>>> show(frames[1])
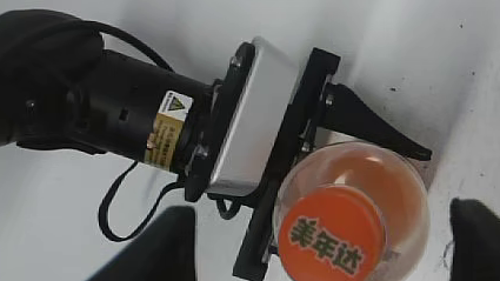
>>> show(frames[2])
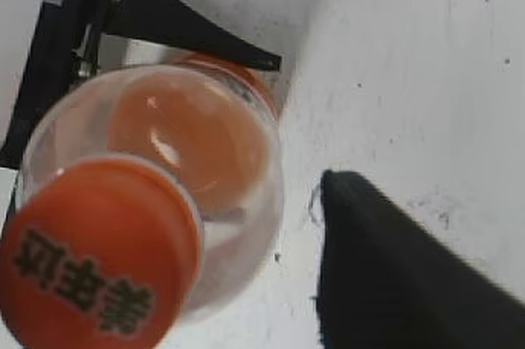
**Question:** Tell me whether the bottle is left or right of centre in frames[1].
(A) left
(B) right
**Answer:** B

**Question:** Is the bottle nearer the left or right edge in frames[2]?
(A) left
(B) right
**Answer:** A

